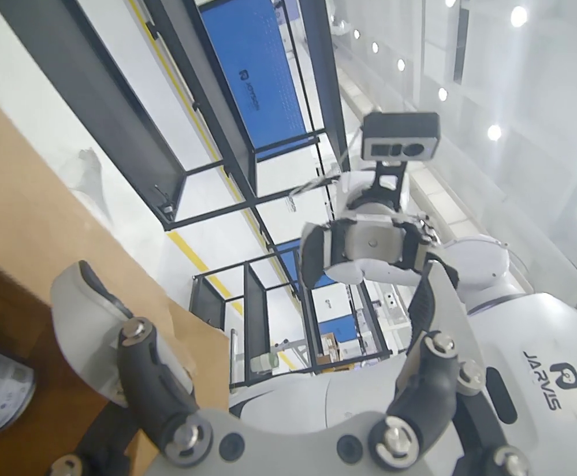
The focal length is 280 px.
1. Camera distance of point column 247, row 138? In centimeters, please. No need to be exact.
Close to 117 centimeters.
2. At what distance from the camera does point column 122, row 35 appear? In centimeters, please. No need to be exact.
Maybe 197 centimeters.
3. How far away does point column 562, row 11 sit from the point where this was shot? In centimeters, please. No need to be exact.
Looks like 328 centimeters.
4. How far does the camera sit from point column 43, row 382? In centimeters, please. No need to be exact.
Looks like 24 centimeters.
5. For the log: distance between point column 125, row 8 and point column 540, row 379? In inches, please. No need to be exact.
Estimated: 120 inches.
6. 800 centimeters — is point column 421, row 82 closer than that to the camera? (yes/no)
Yes.
